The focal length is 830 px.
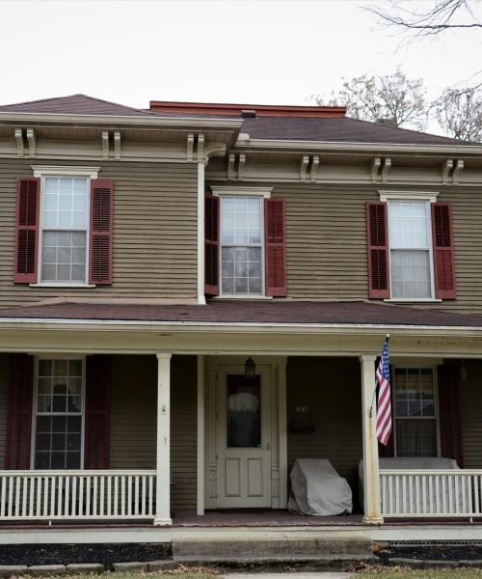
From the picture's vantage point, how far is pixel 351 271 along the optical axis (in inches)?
511

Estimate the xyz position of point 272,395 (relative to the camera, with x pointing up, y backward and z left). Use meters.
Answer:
(-1.60, -12.51, -0.47)

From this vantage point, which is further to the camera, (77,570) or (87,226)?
(87,226)

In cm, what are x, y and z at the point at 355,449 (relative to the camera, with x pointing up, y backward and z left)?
(-240, -1241, -172)

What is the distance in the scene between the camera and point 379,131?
14.4 m

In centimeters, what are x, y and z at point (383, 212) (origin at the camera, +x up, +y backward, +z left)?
(122, -1313, -226)

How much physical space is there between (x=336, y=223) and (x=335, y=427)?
3.19m

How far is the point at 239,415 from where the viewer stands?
40.9 feet

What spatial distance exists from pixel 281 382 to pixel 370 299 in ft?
6.34

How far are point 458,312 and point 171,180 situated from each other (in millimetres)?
4917

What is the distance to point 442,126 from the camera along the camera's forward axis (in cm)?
3033

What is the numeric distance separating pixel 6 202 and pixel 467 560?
7.95 m

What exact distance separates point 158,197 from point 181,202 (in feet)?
1.16

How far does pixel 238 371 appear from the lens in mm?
12555

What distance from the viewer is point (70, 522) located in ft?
34.6

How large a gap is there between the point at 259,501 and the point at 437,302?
412cm

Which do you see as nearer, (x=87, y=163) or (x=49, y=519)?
(x=49, y=519)

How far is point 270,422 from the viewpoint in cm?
1241

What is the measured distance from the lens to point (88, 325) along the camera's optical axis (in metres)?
10.2

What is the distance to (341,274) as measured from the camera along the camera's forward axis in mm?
12953
